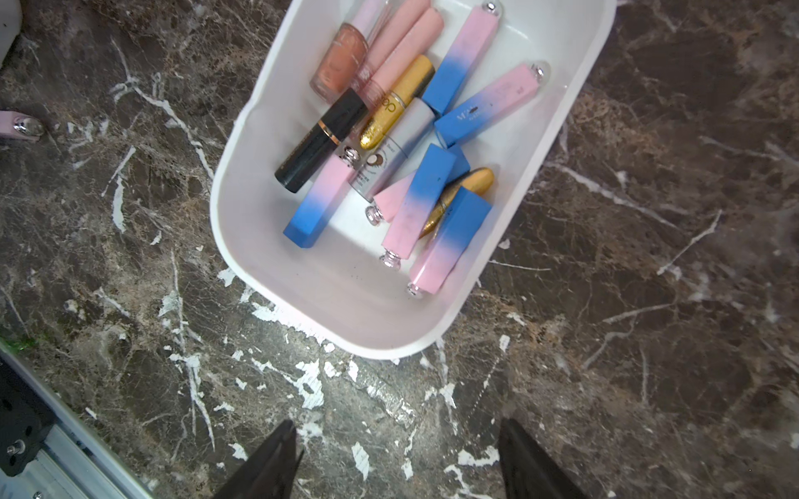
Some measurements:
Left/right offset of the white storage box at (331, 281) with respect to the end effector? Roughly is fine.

0.05 m left

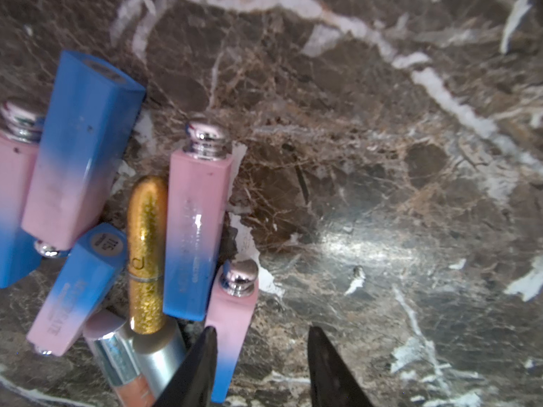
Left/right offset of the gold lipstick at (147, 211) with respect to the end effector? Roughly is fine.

0.04 m left

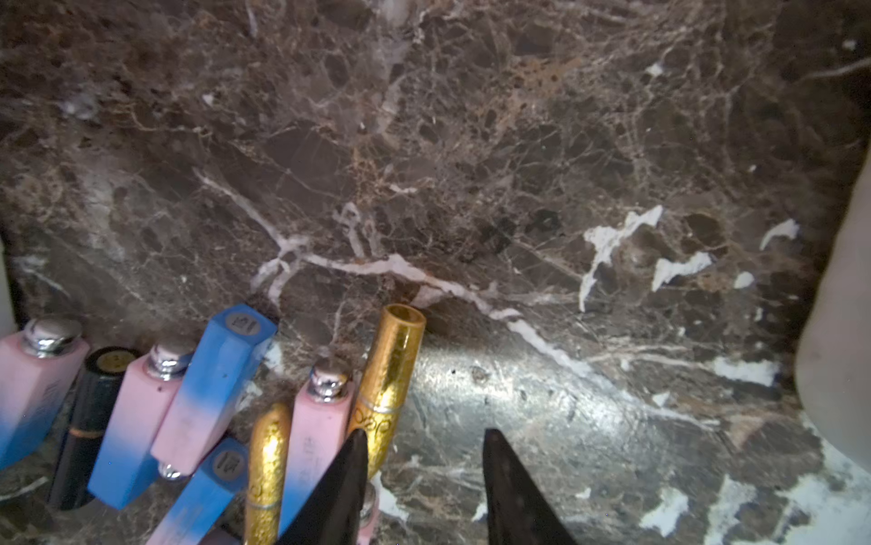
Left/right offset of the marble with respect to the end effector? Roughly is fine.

0.04 m left

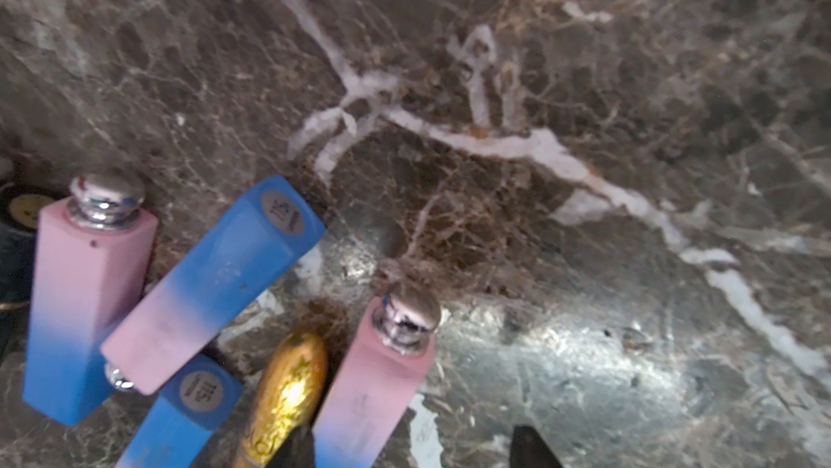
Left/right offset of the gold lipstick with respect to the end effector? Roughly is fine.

0.03 m left

